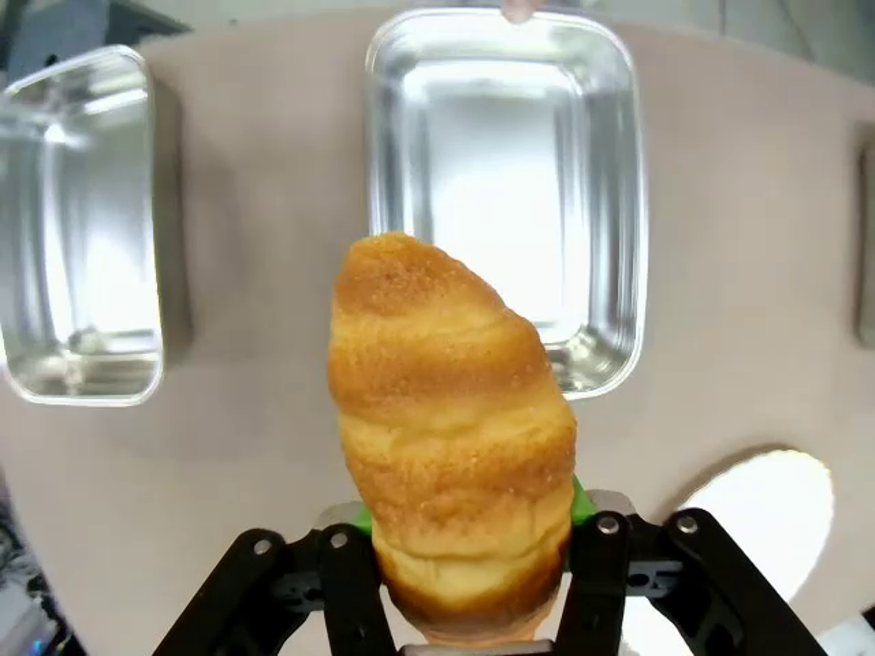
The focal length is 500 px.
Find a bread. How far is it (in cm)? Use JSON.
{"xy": [457, 420], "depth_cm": 9.7}
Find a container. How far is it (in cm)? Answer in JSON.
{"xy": [506, 146], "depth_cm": 25.8}
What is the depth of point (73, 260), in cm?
25.6
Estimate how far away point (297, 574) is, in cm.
9.9
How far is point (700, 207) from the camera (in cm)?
27.4
